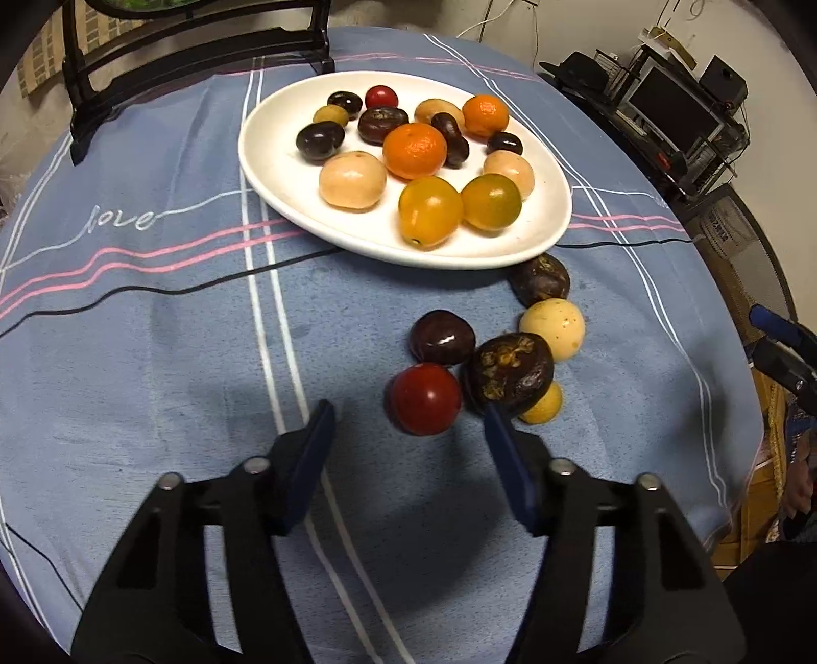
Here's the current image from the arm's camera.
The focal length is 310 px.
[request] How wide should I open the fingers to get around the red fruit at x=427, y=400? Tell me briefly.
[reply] roughly 0.03 m
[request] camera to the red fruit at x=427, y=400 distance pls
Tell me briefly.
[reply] Depth: 0.13 m.
